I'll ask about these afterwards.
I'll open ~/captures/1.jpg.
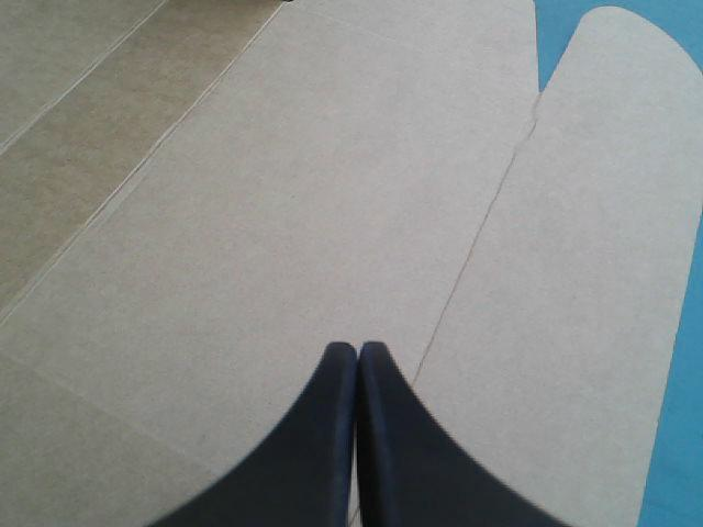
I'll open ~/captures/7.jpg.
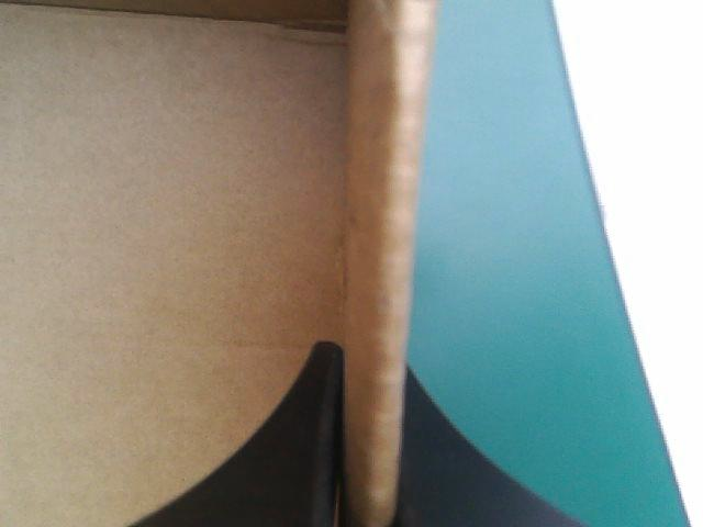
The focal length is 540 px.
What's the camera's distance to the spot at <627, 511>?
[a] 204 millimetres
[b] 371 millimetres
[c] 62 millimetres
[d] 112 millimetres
[a] 204 millimetres
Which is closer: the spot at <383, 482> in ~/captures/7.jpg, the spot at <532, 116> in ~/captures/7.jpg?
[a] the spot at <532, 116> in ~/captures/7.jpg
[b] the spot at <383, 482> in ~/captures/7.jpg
[b] the spot at <383, 482> in ~/captures/7.jpg
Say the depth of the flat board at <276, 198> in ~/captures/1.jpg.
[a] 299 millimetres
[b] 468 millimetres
[a] 299 millimetres
